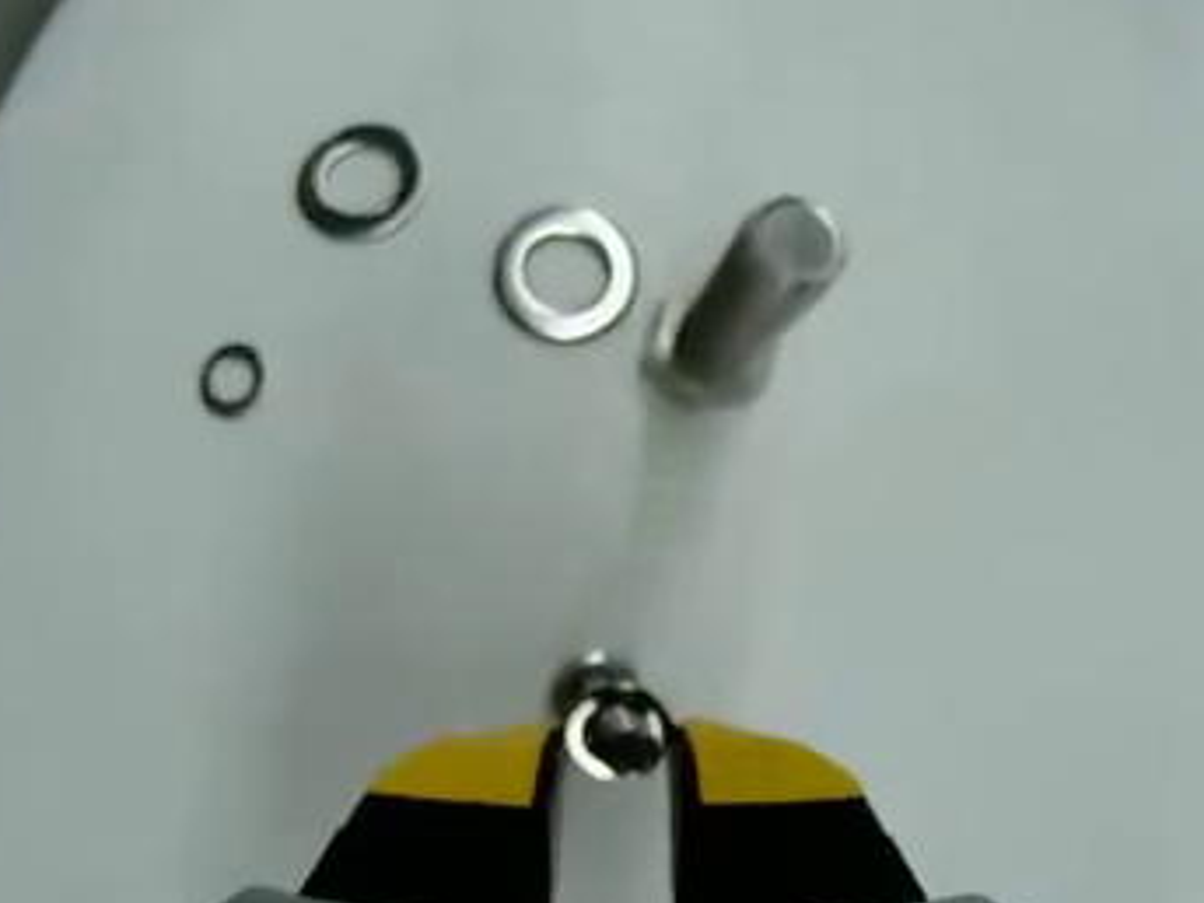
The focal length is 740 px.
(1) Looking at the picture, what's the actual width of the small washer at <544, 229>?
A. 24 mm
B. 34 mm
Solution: B. 34 mm
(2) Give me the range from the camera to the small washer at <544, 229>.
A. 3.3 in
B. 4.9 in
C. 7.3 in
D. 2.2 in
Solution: C. 7.3 in
